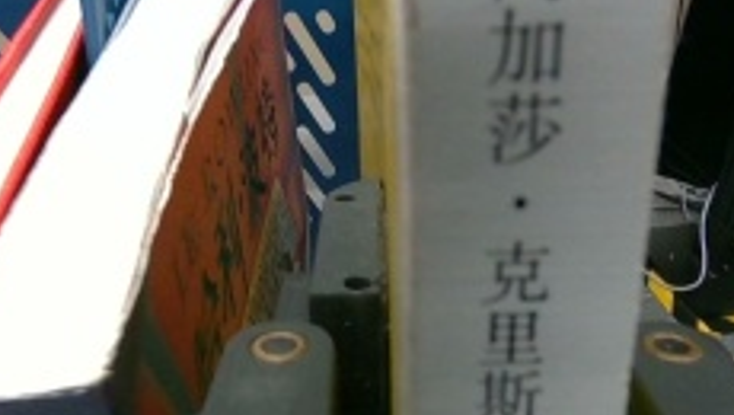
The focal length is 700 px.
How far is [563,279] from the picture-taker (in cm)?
5.2

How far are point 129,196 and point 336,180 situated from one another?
7.10 inches

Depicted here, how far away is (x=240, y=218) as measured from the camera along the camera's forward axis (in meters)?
0.148

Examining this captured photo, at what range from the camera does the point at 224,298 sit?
13.0 centimetres

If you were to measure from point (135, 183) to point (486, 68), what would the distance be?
6.3 centimetres

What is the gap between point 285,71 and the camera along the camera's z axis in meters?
0.222

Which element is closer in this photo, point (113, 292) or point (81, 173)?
point (113, 292)

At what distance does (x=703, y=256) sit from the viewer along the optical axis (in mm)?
1475

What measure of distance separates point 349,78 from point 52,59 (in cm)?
12.6

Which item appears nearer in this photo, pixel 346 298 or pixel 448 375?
pixel 448 375

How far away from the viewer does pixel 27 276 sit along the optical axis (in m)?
0.077

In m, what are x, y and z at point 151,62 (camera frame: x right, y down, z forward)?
(-0.041, -0.028, 0.131)

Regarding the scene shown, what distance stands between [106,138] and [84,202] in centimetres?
1.8

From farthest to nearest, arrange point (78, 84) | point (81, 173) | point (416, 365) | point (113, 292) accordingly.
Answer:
point (78, 84), point (81, 173), point (113, 292), point (416, 365)

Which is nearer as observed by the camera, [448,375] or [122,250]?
[448,375]

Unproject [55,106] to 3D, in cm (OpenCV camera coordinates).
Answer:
(-5.5, -1.8, 12.4)

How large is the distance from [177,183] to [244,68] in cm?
6.5

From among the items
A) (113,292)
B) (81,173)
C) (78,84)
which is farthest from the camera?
(78,84)

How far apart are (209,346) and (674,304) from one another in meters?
1.452

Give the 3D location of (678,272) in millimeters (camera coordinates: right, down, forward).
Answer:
(663, 139, 1459)

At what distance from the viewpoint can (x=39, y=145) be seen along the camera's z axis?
11.3 cm

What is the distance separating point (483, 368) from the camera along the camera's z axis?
0.179 ft

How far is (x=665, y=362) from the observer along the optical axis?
0.070 m
